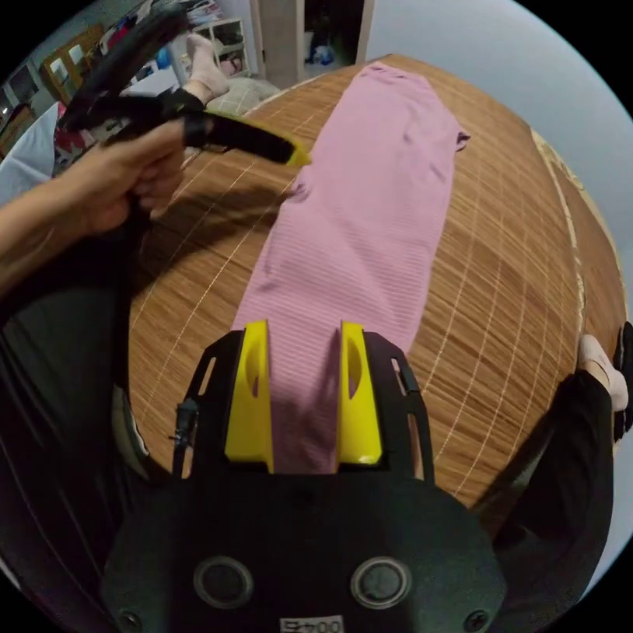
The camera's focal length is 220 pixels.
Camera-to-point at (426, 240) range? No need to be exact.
Somewhere near 25 centimetres.
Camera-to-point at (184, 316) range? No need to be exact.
Somewhere near 22 centimetres.
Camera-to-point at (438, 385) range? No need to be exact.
Somewhere near 22 centimetres.
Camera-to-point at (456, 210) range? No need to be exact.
Somewhere near 28 centimetres.
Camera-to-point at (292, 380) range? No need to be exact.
Somewhere near 20 centimetres.
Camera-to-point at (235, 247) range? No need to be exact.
Somewhere near 24 centimetres.
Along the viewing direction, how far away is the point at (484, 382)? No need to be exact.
22 centimetres.
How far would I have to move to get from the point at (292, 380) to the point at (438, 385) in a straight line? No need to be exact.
They're about 17 centimetres apart.
